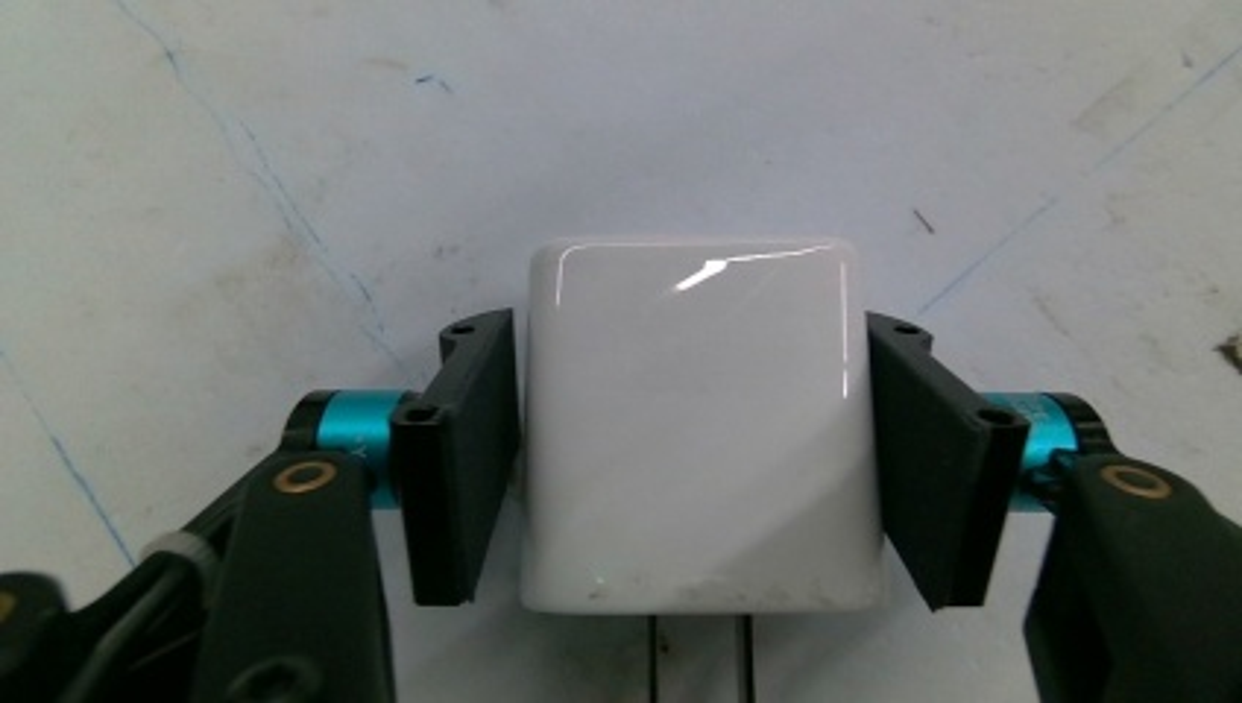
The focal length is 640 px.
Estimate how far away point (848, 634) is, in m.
0.100
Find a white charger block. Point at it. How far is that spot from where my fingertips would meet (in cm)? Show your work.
Where the fingertips would meet: at (675, 393), depth ≈ 11.4 cm
White charger block: at (704, 505), depth ≈ 7.7 cm
Ahead = object depth - fingertip depth = 7.7 - 11.4 = -3.7 cm
Right of the fingertips ≈ 0.1 cm
Down from the fingertips ≈ 1.1 cm
Straight-line distance = √(ahead² + right² + down²) = √((-3.7)² + 0.1² + 1.1²) = 3.9 cm
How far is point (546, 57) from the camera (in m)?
0.124
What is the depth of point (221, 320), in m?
0.112
